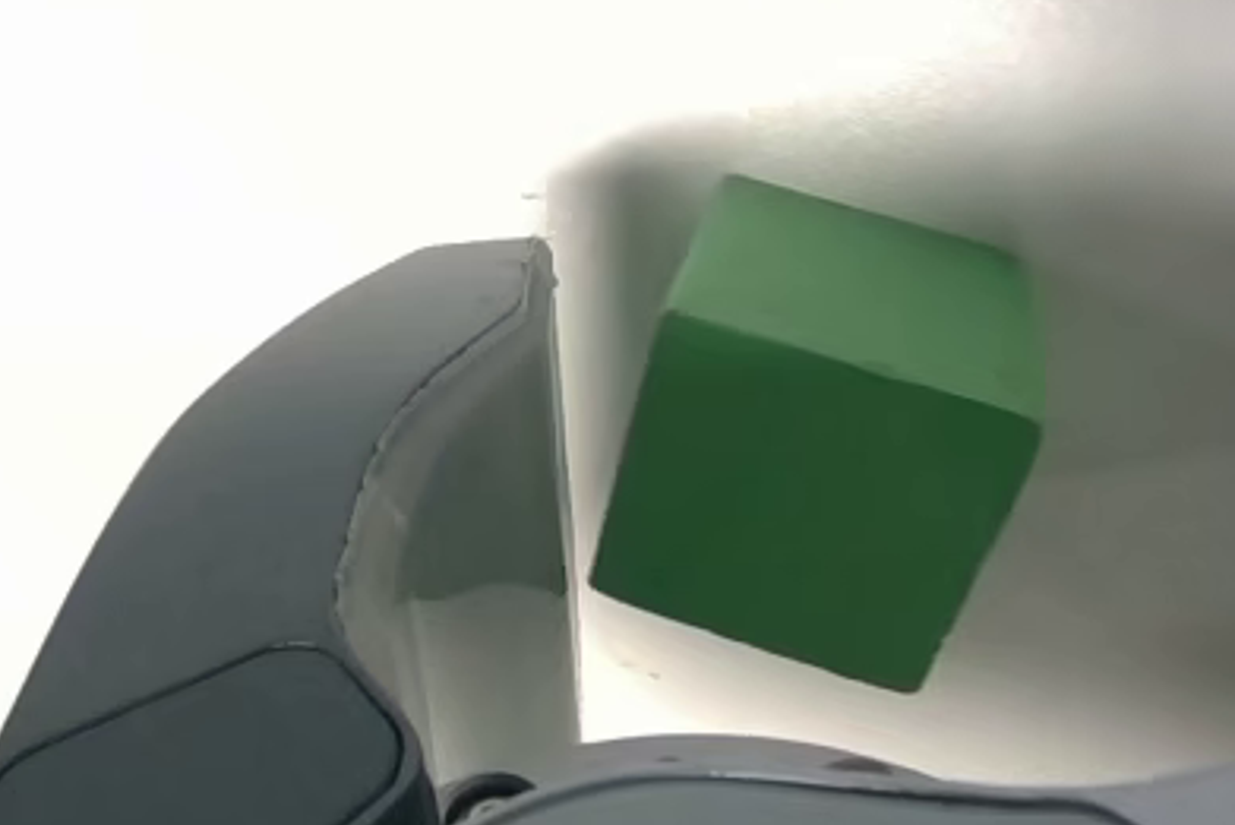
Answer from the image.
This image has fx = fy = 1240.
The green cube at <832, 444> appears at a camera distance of 5in.
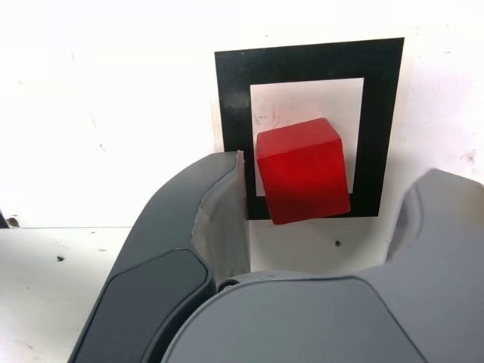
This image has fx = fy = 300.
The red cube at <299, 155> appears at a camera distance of 5in.
